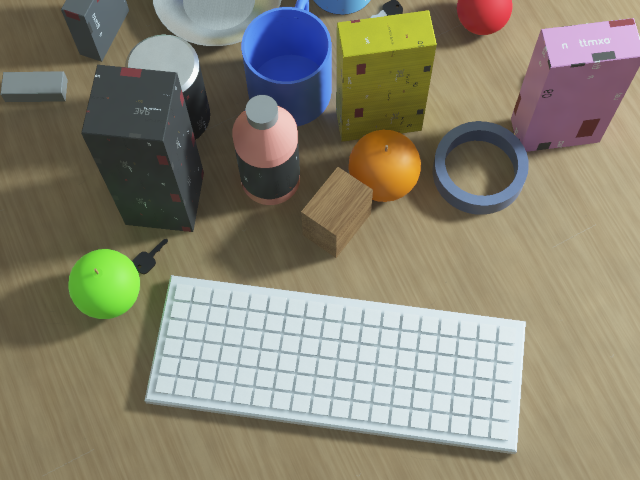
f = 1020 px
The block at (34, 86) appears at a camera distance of 111.0 cm.
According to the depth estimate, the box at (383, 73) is 98.2 cm from the camera.
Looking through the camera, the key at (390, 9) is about 115.9 cm away.
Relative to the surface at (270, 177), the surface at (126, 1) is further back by 15.9 cm.
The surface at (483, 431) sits 96.7 cm from the camera.
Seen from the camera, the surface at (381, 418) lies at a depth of 97.2 cm.
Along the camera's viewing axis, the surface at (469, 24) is 111.7 cm out.
